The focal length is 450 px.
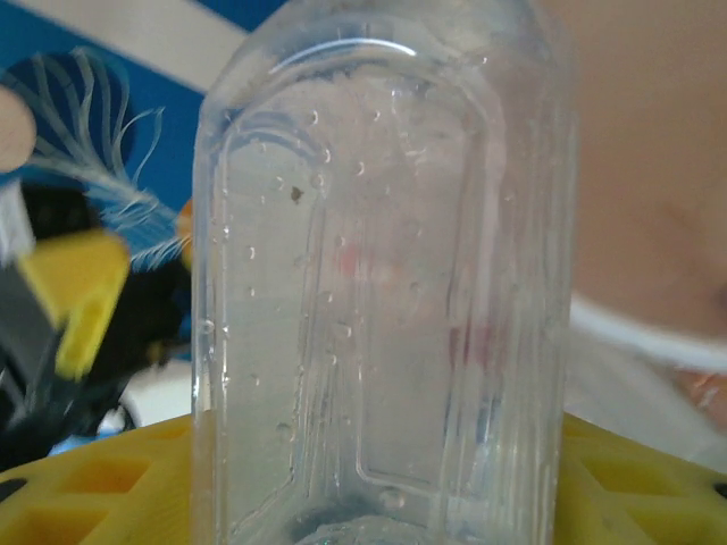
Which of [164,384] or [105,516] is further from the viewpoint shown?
[164,384]

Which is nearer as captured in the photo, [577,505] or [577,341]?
[577,505]

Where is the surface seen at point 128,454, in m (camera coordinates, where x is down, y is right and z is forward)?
(0.030, -0.038, 0.072)

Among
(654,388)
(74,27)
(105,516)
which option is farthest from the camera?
(74,27)

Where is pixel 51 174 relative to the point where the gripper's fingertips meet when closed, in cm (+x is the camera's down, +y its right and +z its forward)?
(-16.1, -40.3, 48.0)

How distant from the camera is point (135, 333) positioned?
265 millimetres

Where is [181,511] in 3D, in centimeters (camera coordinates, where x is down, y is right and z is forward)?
(3.7, -2.8, 6.9)

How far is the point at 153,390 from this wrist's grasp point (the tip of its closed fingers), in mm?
691

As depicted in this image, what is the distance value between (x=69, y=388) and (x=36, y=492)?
0.559ft

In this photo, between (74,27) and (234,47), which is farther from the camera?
(234,47)

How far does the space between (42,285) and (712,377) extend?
1.391 feet

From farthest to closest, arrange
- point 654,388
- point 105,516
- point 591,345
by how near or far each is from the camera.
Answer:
point 591,345 > point 654,388 > point 105,516

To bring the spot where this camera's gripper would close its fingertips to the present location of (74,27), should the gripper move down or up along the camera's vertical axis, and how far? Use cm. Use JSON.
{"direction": "up", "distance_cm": 34.3}

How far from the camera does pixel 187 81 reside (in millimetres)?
640

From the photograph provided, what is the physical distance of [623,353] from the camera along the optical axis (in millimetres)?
398

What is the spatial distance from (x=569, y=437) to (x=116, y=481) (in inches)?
3.04

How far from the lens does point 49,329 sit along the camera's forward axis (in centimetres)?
17.6

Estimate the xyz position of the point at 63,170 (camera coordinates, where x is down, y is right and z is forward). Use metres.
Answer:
(-0.133, -0.391, 0.580)

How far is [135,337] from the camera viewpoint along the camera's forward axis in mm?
263

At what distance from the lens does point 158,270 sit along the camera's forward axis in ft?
0.986

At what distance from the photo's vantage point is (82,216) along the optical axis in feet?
0.910

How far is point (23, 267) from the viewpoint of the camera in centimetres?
17.5

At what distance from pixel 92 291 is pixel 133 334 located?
0.092 meters

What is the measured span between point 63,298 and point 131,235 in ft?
1.699

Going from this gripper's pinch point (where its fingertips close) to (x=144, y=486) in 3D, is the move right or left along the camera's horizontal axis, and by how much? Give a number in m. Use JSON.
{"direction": "left", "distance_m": 0.032}

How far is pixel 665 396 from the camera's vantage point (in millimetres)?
355

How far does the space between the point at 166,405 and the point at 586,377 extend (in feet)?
1.980
